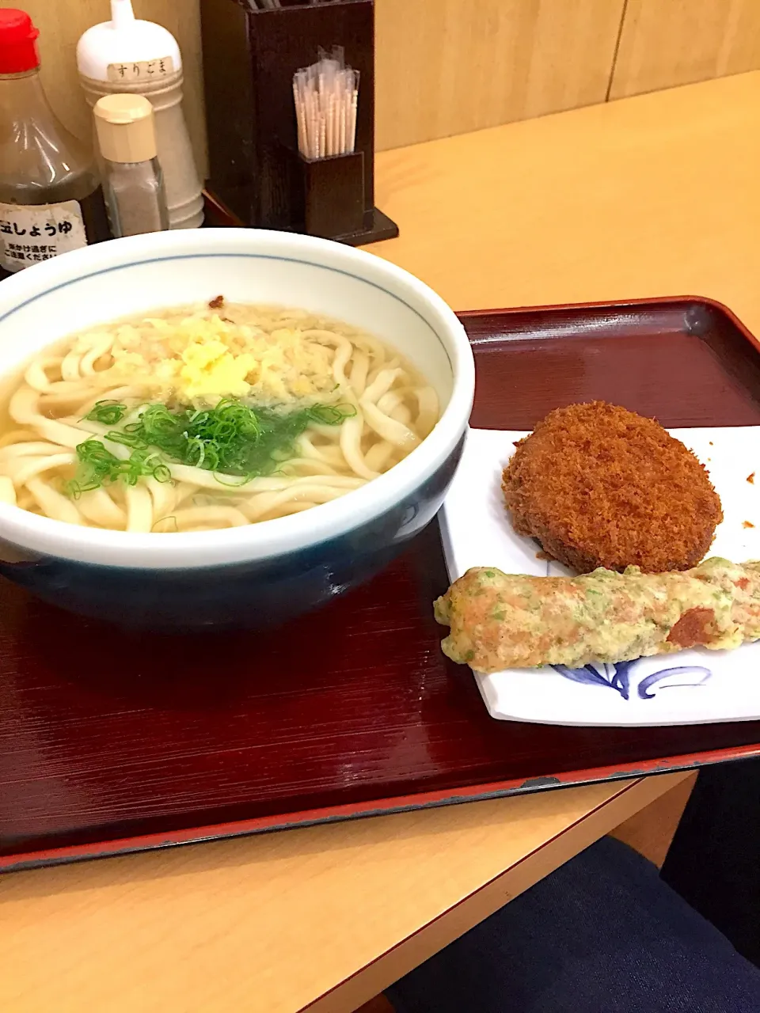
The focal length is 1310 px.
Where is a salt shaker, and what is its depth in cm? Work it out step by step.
Position in the image: (130, 165)
Edge pixels: (119, 95), (141, 232)
Size in pixels = sqrt((141 - 119)^2 + (232 - 95)^2) = 139 px
True size: about 7.1 cm
Depth = focal length * true size / size in pixels = 1310 * 7.1 / 139 = 66.9 cm
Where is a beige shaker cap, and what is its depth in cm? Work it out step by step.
Position in the image: (125, 127)
Edge pixels: (112, 95), (140, 161)
Size in pixels = sqrt((140 - 112)^2 + (161 - 95)^2) = 72 px
True size: about 3.6 cm
Depth = focal length * true size / size in pixels = 1310 * 3.6 / 72 = 65.5 cm
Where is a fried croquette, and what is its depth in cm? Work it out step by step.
Position in the image: (611, 492)
Edge pixels: (512, 458), (715, 527)
Size in pixels = sqrt((715 - 512)^2 + (527 - 458)^2) = 214 px
True size: about 8.9 cm
Depth = focal length * true size / size in pixels = 1310 * 8.9 / 214 = 54.5 cm
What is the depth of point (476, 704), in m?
0.491
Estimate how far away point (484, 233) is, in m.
0.795
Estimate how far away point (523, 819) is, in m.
0.465
